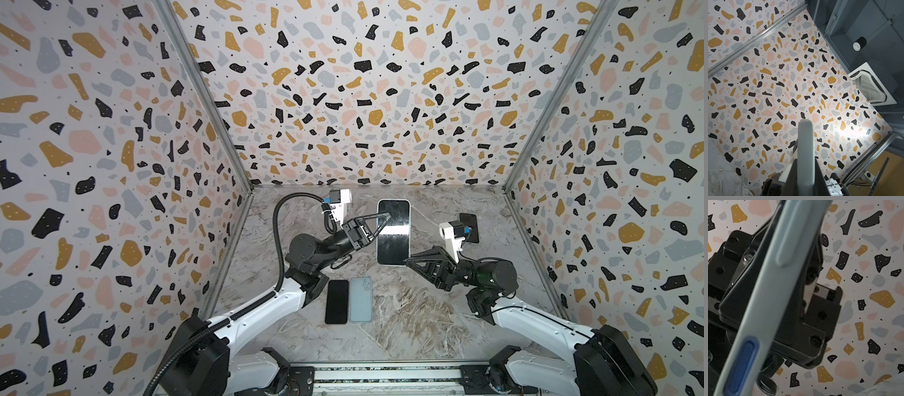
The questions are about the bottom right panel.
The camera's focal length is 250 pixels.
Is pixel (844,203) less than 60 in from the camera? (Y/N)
Y

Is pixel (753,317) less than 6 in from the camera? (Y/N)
Y

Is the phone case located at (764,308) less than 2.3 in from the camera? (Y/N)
N

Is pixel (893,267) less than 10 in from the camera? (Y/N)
N

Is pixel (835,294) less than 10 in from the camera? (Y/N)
Y

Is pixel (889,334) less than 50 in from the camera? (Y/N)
Y

